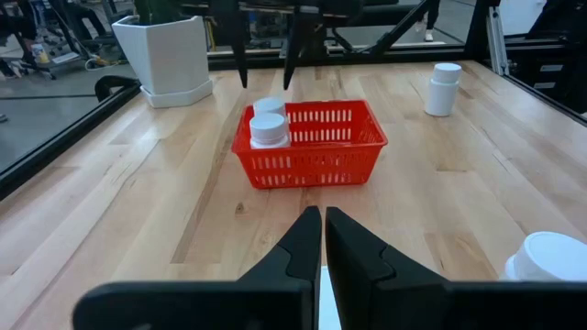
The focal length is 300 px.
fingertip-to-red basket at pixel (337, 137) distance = 29 cm.
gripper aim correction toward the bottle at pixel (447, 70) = Right: 20 cm; up: 4 cm.
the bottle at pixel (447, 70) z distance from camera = 42 cm.
